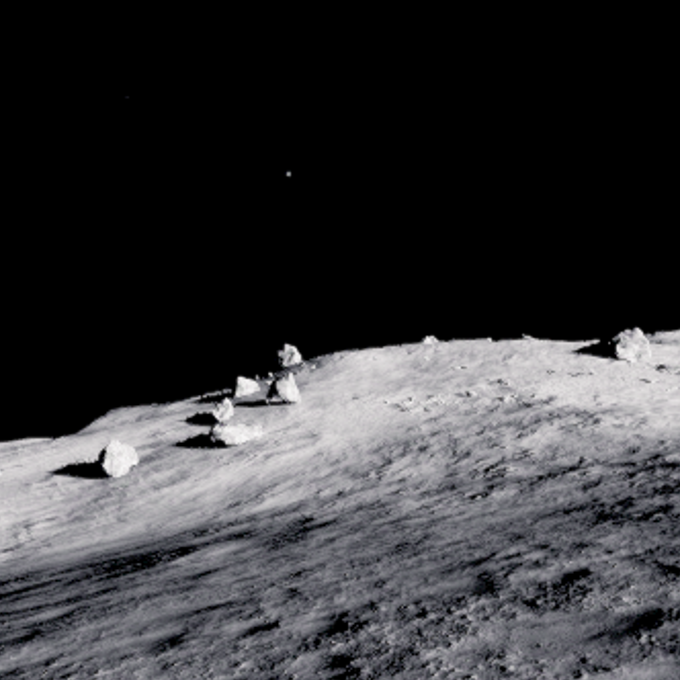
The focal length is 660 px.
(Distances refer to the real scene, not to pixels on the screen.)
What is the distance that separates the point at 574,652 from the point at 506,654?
55 cm

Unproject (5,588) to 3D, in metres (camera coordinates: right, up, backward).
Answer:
(-8.71, -6.54, -15.56)

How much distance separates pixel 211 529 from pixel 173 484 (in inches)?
489

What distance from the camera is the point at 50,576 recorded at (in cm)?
1675

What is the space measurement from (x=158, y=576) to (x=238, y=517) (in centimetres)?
1194

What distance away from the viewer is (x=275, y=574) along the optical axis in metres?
12.0

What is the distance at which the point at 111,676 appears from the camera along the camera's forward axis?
6580 mm

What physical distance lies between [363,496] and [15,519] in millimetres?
18798

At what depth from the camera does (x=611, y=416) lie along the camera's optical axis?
36718 millimetres

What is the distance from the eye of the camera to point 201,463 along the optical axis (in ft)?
126

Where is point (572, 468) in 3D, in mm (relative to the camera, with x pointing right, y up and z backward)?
(7852, -4636, -24119)

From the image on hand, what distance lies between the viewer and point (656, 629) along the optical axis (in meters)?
6.21

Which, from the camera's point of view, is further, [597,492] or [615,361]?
[615,361]

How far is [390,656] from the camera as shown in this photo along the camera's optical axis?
246 inches

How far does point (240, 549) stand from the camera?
1648cm

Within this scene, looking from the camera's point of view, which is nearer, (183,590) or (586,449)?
(183,590)

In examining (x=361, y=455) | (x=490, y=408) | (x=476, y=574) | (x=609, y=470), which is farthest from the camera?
(x=490, y=408)

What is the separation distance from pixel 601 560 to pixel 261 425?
39109 mm

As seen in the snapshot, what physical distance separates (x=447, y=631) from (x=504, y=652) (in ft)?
3.16

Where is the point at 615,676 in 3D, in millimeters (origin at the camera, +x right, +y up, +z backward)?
(2024, -2574, -5175)

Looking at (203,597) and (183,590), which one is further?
(183,590)

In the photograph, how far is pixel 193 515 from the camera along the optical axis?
2773 centimetres

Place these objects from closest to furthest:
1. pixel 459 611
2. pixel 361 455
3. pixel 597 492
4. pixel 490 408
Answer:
1. pixel 459 611
2. pixel 597 492
3. pixel 361 455
4. pixel 490 408
